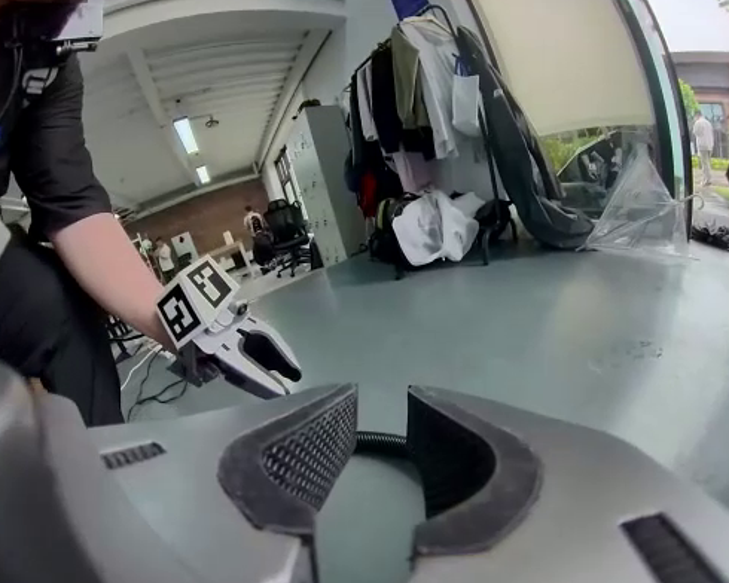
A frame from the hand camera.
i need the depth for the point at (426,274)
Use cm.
Approx. 117.5 cm.
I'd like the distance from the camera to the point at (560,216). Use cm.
Approx. 83.0 cm.
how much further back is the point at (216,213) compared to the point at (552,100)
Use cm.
Approx. 433.2 cm.
